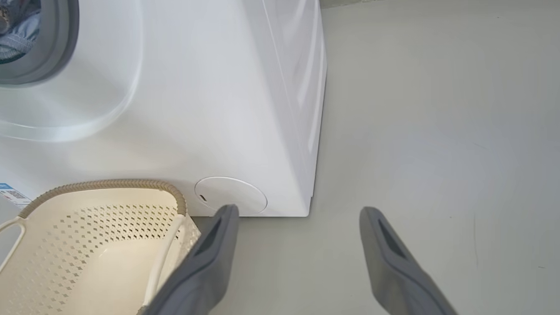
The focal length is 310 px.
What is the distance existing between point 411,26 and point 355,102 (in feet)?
1.076

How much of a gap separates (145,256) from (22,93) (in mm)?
290

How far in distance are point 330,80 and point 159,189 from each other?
1.459 ft

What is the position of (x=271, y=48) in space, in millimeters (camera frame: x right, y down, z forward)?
(-7, -101, 288)

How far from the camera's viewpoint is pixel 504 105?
51.8 centimetres

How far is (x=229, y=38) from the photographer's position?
0.250 meters

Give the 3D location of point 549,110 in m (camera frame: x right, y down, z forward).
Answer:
(0.450, -0.079, 0.488)

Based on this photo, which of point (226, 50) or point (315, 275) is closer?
point (226, 50)

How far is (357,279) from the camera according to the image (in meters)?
0.384

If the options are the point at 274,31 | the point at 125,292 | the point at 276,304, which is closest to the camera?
the point at 274,31

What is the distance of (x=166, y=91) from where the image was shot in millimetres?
305

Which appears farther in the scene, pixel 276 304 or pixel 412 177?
pixel 412 177

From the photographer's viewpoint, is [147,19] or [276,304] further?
[276,304]

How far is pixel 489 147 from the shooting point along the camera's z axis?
468 mm

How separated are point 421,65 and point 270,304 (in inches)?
22.24

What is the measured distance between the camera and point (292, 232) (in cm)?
45.5

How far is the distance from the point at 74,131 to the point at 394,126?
19.42 inches

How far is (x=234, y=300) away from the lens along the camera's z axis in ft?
1.335

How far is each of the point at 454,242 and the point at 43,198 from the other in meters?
0.582

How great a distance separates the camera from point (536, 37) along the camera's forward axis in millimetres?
624

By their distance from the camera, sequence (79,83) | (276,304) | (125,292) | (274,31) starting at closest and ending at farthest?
1. (274,31)
2. (79,83)
3. (276,304)
4. (125,292)

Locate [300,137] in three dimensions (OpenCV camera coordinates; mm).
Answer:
(27, -25, 394)

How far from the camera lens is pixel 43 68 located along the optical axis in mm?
331
